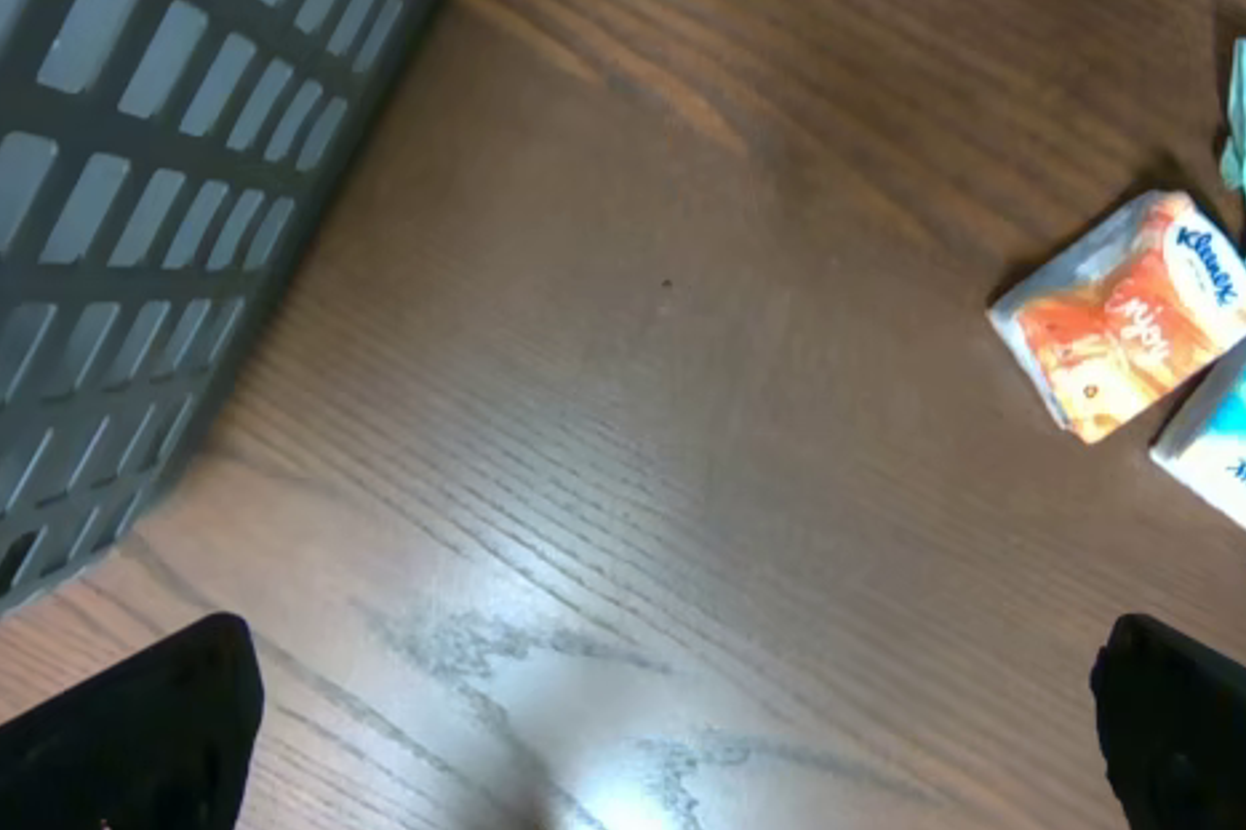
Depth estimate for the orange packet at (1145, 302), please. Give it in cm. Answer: 27.2 centimetres
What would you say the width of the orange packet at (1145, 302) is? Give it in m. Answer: 0.074 metres
